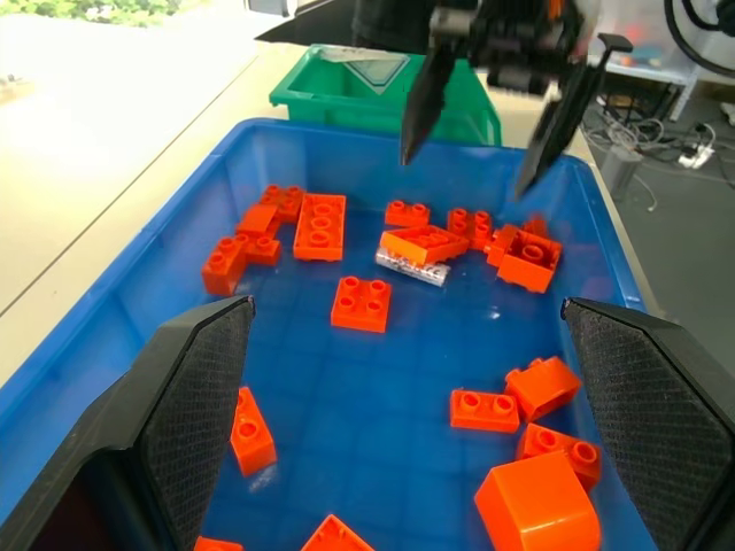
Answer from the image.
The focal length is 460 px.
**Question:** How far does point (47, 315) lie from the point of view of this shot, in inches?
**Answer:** around 10.0 inches

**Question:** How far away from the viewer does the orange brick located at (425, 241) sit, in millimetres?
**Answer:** around 276 millimetres

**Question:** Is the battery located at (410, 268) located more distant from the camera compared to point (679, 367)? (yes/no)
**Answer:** yes

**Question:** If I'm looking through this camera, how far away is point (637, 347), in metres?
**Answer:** around 0.075 metres

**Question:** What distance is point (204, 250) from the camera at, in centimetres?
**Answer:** around 26.3 centimetres

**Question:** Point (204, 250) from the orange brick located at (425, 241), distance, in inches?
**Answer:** around 5.1 inches

